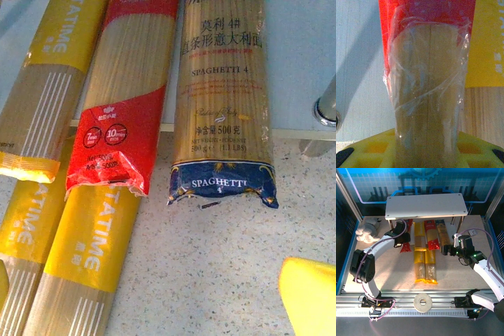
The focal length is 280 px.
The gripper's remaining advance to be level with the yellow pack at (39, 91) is twenty-three centimetres.
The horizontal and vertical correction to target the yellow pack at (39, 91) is eleven centimetres left and two centimetres up.
